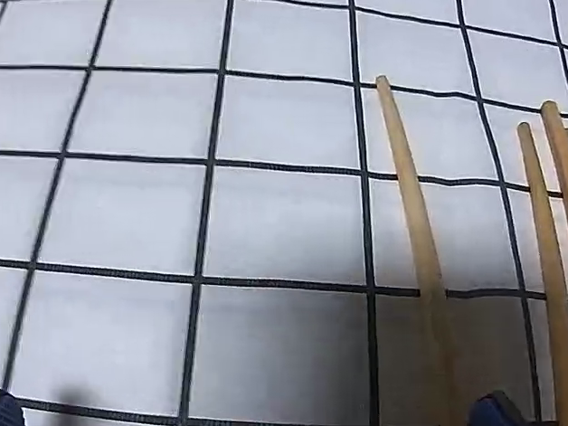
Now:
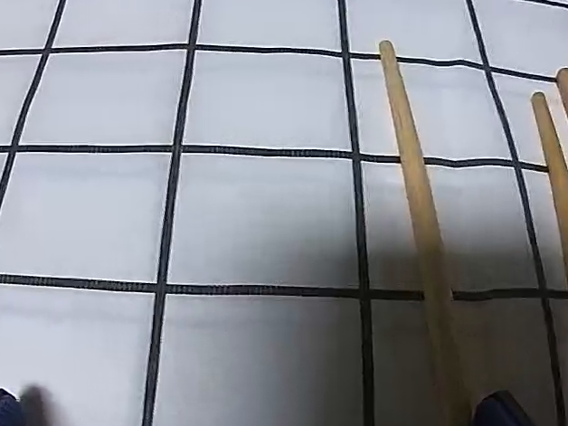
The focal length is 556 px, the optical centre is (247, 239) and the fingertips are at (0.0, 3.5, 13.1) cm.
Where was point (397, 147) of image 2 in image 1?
[394, 167]
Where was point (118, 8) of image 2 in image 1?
[155, 33]
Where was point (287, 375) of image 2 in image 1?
[301, 354]
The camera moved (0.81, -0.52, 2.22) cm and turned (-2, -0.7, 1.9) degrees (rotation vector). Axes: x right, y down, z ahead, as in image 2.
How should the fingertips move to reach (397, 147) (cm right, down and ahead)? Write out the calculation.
In image 1: (394, 167)
Lens distortion: small
Without the rotation = (394, 167) rotated by (2, 0.7, -1.9) degrees = (399, 142)
Disparity in y = 142 - 147 = -5 px, too small to triangulate
Depth ≈ 14.6 cm
Right of the camera ≈ 4.1 cm
Down from the camera ≈ -2.5 cm
From the fingertips = (right, down, depth) - fingertips = (4.1, -2.5, 14.6) - (0.0, 3.5, 13.1) = (4.1, -6.0, 1.5) cm
Between the fingers? no
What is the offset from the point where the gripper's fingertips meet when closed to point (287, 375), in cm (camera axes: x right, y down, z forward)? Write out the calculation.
In image 1: (301, 354)
Lens distortion: small
Without the rotation = (301, 354) rotated by (2, 0.7, -1.9) degrees = (311, 332)
Disparity in y = 332 - 375 = -43 px
Pixels from centre = 332 - 239 = 93 px
Depth = (focal length * move down - pixels from centre * move ahead) / disparity = (556 * (-0.52) - 93 * 2.22) / (-43) = (-289.12 - 206.46) / (-43) = -495.58 / (-43) = 11.5 cm
Right of the camera = (x - centre x) * depth / focal length = (287 - 247) * 11.5 / 556 = 0.8 cm
Down from the camera = (y - centre y) * depth / focal length = (375 - 239) * 11.5 / 556 = 2.8 cm
From the fingertips = (right, down, depth) - fingertips = (0.8, 2.8, 11.5) - (0.0, 3.5, 13.1) = (0.8, -0.7, -1.6) cm
Between the fingers? maybe
